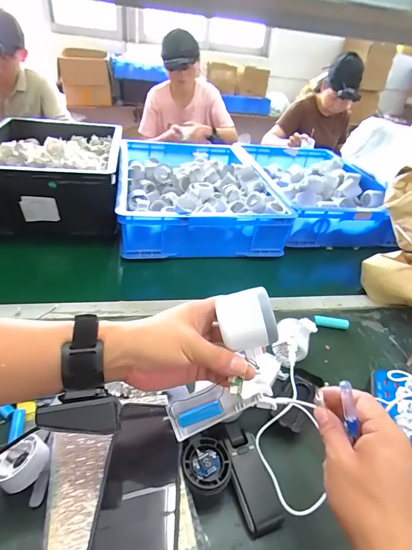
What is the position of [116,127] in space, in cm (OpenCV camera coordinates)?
(-29.3, -48.3, 106.1)

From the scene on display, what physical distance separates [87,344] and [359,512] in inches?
10.32

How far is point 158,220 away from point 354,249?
566 millimetres

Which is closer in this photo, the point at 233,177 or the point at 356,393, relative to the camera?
the point at 356,393

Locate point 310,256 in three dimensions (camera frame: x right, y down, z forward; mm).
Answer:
(290, -50, 892)

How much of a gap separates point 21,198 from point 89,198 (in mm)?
145

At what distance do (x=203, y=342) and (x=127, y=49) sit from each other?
2.780 metres

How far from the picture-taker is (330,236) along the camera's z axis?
0.873m

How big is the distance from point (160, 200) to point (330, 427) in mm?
632

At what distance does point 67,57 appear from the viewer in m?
2.068

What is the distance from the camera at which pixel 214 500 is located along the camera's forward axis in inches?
14.95

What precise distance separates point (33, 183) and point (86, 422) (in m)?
0.592

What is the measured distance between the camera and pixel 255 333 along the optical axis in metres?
0.314

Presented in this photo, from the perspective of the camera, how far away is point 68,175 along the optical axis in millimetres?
702

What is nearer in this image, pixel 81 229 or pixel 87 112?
pixel 81 229

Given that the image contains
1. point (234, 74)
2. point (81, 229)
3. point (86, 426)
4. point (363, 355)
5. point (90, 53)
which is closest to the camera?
point (86, 426)

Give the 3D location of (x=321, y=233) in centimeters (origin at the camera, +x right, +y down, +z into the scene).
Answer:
(30.7, -11.2, 86.2)

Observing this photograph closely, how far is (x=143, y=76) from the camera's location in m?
2.210

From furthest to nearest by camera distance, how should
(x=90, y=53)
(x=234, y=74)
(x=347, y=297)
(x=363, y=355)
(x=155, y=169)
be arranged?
(x=234, y=74)
(x=90, y=53)
(x=155, y=169)
(x=347, y=297)
(x=363, y=355)

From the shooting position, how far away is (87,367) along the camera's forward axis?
0.282 metres

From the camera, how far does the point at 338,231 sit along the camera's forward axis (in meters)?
0.869

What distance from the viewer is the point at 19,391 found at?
0.280 metres

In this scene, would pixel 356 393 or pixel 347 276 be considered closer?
pixel 356 393
